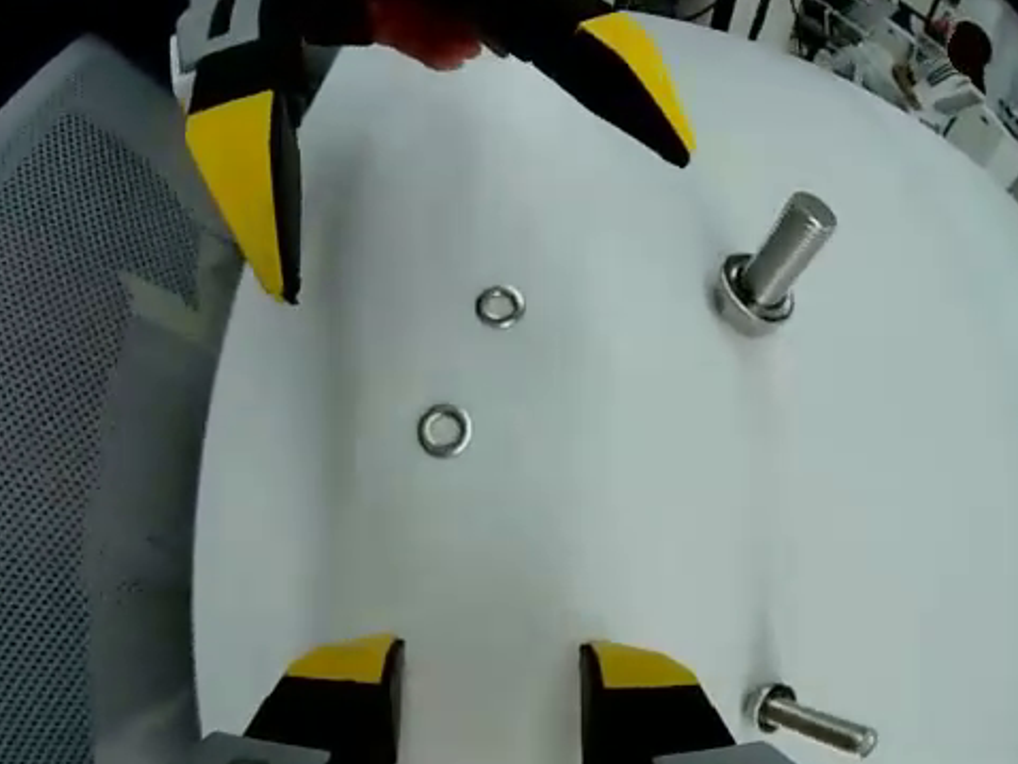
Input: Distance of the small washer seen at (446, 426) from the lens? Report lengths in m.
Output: 0.159 m
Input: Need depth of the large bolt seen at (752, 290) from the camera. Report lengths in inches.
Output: 5.7 in
